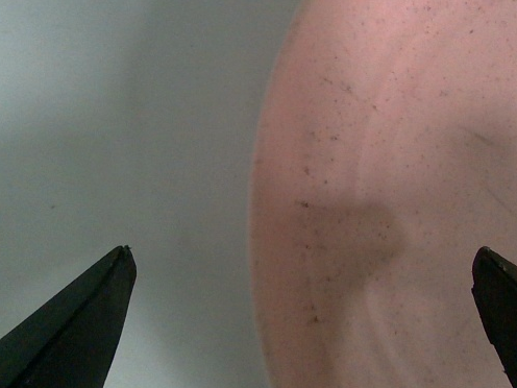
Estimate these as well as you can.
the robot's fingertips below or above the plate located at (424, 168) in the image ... below
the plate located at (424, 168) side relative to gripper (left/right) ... right
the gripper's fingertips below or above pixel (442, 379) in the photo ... above
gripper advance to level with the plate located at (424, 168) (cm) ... 2.9
